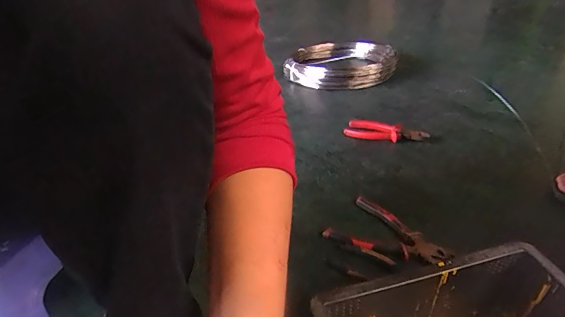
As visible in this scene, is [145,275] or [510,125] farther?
[510,125]

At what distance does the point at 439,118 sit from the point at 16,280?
34.95 inches

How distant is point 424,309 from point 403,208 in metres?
0.319

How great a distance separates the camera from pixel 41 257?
39.7 cm

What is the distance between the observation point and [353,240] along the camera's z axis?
563mm

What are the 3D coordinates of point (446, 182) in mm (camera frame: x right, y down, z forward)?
(316, 47, 696)

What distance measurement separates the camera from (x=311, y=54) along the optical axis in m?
1.321

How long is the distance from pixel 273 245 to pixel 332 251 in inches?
14.01

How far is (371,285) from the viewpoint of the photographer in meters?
0.345

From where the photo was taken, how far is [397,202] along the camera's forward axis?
69.6 centimetres

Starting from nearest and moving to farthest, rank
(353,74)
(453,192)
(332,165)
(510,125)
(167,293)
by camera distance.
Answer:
(167,293) < (453,192) < (332,165) < (510,125) < (353,74)

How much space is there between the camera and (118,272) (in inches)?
11.18

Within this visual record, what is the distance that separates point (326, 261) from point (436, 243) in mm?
166

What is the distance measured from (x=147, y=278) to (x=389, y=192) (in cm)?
52.6

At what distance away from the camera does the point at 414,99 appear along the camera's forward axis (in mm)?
1004

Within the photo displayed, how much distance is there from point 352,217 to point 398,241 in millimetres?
90

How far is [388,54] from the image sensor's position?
1.152 m

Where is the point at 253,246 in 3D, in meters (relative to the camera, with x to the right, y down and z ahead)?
(-0.018, 0.054, 0.222)

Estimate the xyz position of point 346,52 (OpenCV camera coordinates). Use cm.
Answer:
(23.7, -39.5, 133.9)

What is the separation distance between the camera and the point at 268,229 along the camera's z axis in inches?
9.08

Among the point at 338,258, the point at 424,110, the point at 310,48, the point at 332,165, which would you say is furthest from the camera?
the point at 310,48

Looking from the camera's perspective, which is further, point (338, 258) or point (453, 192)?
point (453, 192)

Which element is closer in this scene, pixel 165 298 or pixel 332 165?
pixel 165 298
